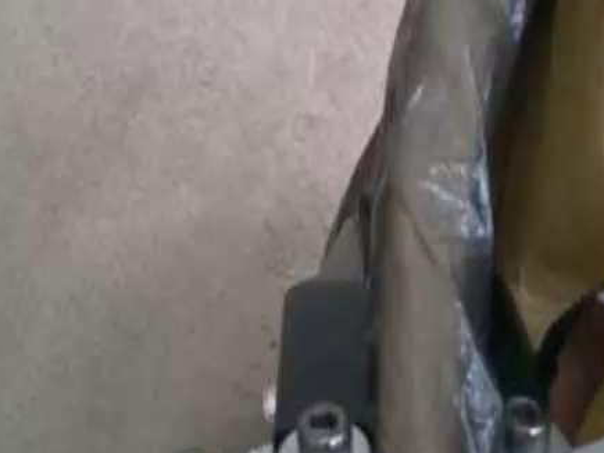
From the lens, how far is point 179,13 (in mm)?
464

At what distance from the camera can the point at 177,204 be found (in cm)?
42.2

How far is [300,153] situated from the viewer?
1.449 ft

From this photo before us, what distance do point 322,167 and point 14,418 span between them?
21.1 centimetres

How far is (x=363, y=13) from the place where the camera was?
479 millimetres

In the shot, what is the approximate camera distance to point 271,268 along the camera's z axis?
1.368 feet

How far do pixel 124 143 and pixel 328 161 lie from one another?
0.128m

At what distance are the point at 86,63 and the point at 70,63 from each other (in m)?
0.010

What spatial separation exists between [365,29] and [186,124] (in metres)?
0.134

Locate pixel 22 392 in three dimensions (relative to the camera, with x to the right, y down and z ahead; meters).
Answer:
(-0.153, 0.069, 0.380)

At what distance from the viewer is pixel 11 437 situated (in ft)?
1.221

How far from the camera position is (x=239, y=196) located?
1.406ft

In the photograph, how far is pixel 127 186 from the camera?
42.3 cm

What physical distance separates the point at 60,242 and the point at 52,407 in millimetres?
74

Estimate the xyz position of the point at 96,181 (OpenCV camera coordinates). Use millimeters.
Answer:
(-124, -20, 421)

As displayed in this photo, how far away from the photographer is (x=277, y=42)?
18.30 inches

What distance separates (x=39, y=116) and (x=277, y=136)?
148 millimetres

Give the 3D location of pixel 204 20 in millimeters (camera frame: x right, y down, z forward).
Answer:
(-64, -104, 464)
